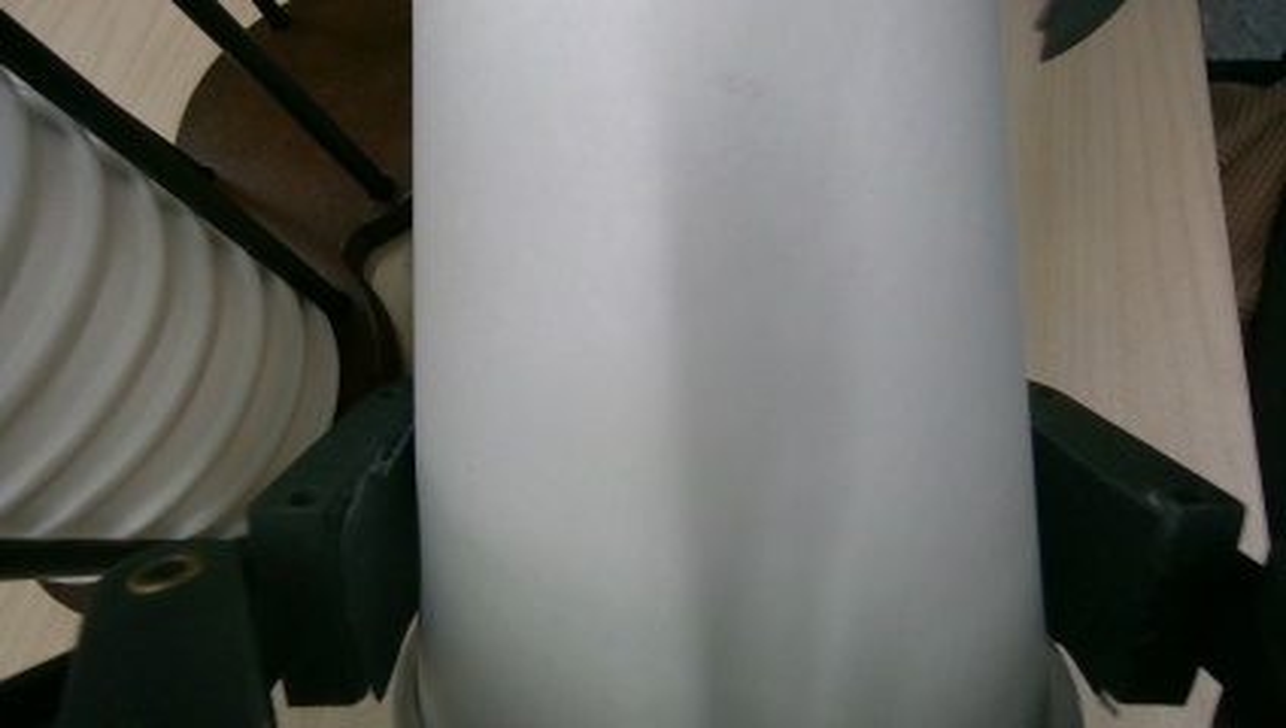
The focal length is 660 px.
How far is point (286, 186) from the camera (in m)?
0.20
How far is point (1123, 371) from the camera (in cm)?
14.7
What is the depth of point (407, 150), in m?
0.19
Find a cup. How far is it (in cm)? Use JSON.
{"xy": [714, 380], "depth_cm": 5.2}
